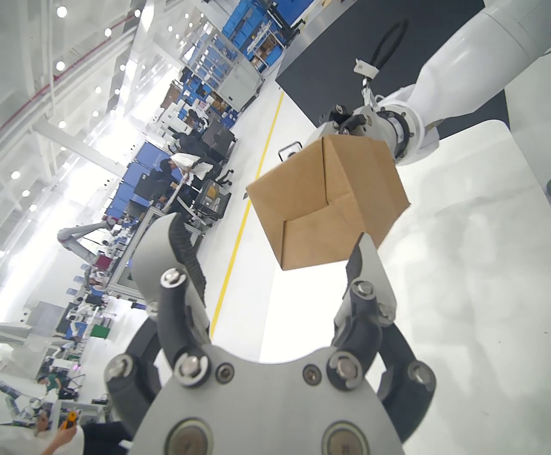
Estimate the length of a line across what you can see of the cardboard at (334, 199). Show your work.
Real span ≈ 12.9 cm
Edge pixels: (264, 231), (396, 171)
Span in pixels = √((396 − 264)² + (231 − 171)²) = 145 px
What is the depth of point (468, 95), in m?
0.209
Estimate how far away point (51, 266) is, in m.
4.852
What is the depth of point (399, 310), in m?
0.367
